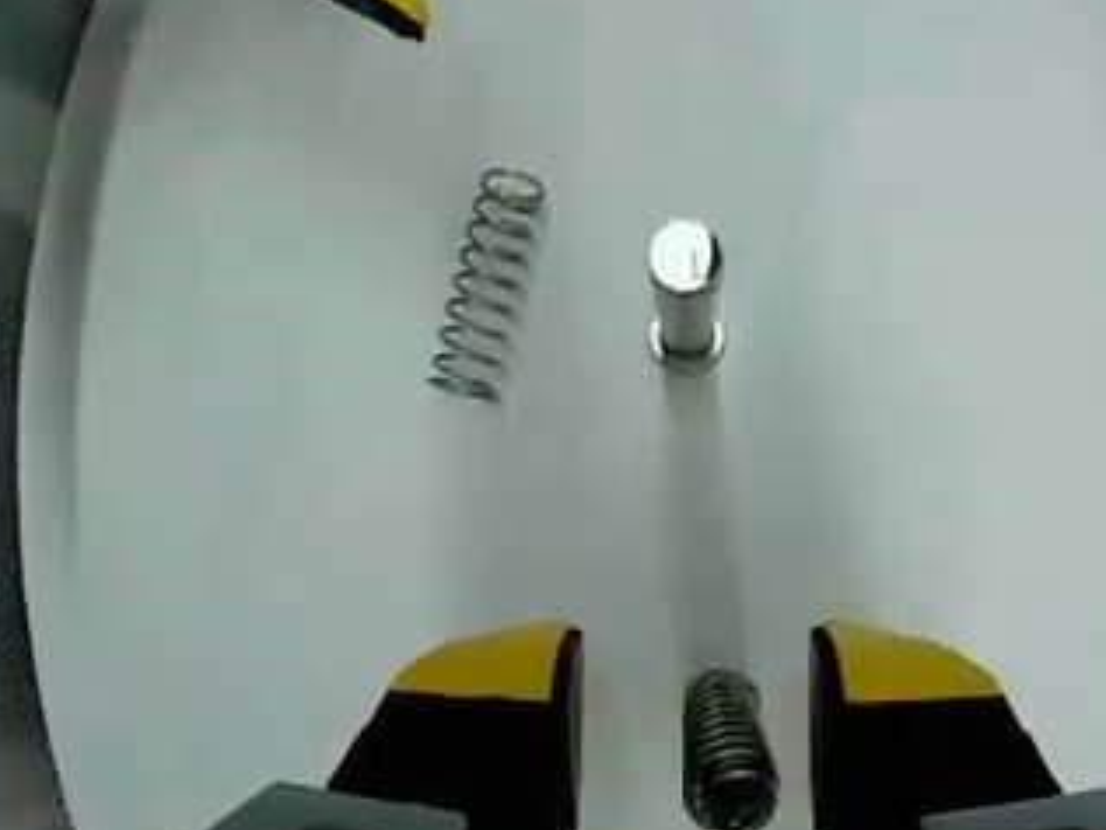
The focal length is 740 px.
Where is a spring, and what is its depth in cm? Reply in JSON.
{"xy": [505, 225], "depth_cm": 17.3}
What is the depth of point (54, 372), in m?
0.168
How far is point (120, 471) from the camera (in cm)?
16.0
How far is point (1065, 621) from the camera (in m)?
0.145
